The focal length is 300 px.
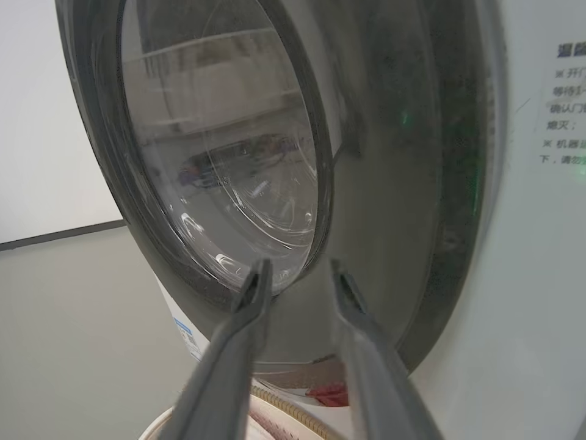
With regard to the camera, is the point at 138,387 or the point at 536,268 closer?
the point at 536,268

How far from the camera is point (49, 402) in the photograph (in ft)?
2.219

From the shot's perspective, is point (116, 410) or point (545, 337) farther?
point (116, 410)

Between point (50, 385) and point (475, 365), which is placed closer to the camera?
point (475, 365)

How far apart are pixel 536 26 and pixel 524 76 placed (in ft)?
0.072

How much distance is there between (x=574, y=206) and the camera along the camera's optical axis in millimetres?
157

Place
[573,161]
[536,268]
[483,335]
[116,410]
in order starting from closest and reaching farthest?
1. [573,161]
2. [536,268]
3. [483,335]
4. [116,410]

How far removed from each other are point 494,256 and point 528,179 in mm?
54

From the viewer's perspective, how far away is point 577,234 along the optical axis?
0.161 metres

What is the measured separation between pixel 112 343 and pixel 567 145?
3.445 feet

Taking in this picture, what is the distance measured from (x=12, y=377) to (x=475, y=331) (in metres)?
1.069

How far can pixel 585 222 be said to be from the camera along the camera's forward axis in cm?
15.7

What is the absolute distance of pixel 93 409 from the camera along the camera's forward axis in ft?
2.114

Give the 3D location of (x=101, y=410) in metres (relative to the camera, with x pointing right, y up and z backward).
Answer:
(-0.446, -0.441, -0.641)

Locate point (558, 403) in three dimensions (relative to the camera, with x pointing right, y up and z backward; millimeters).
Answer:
(196, -134, -204)

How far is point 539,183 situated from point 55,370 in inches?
43.38

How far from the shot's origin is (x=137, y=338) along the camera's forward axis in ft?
2.754

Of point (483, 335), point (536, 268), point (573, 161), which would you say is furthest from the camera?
point (483, 335)

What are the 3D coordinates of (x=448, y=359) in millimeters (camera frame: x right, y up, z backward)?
(136, -121, -251)

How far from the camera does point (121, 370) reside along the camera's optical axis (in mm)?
753

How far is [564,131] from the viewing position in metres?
0.150

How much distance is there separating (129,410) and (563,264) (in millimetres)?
811

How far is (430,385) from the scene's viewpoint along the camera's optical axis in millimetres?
279
